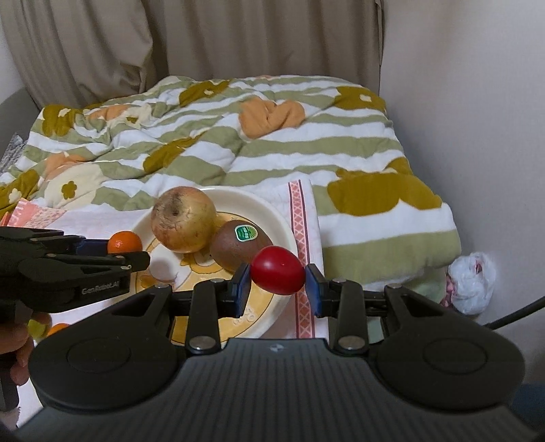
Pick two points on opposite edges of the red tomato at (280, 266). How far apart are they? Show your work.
Real span ≈ 2.6 cm
Endpoints: (268, 291), (289, 250)
Span in pixels = √((289 − 268)² + (291 − 250)²) = 46 px
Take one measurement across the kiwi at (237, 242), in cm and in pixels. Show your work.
Real span ≈ 5.5 cm
Endpoints: (215, 261), (257, 226)
Span in pixels = √((257 − 215)² + (261 − 226)²) = 55 px
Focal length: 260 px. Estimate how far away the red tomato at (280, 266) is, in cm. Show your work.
Distance from the camera = focal length × real span / span in pixels = 260 × 2.6 / 46 = 14.7 cm
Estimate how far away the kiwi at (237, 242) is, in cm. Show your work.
Distance from the camera = focal length × real span / span in pixels = 260 × 5.5 / 55 = 26.0 cm
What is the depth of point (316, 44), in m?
1.10
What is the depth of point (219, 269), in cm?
26.3
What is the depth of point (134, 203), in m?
0.55
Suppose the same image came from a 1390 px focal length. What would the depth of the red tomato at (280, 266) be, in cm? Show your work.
Distance from the camera = focal length × real span / span in pixels = 1390 × 2.6 / 46 = 78.6 cm
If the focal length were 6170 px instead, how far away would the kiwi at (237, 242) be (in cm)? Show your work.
Distance from the camera = focal length × real span / span in pixels = 6170 × 5.5 / 55 = 617.0 cm
